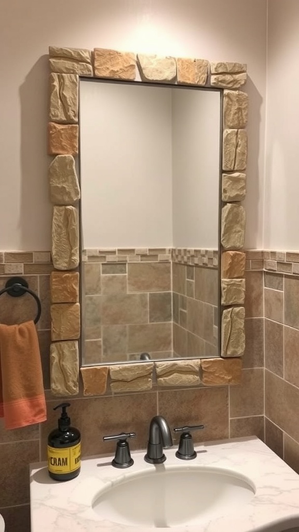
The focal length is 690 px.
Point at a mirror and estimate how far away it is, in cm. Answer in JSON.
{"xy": [149, 221], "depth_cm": 220.0}
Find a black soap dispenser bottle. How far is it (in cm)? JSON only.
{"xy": [64, 448], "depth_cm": 191.7}
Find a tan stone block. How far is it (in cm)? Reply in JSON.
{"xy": [65, 238], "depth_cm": 200.2}
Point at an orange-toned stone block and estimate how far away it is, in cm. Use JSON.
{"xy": [220, 371], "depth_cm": 213.9}
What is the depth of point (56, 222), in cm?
199.7
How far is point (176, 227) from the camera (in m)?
2.23
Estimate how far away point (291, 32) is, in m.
2.04
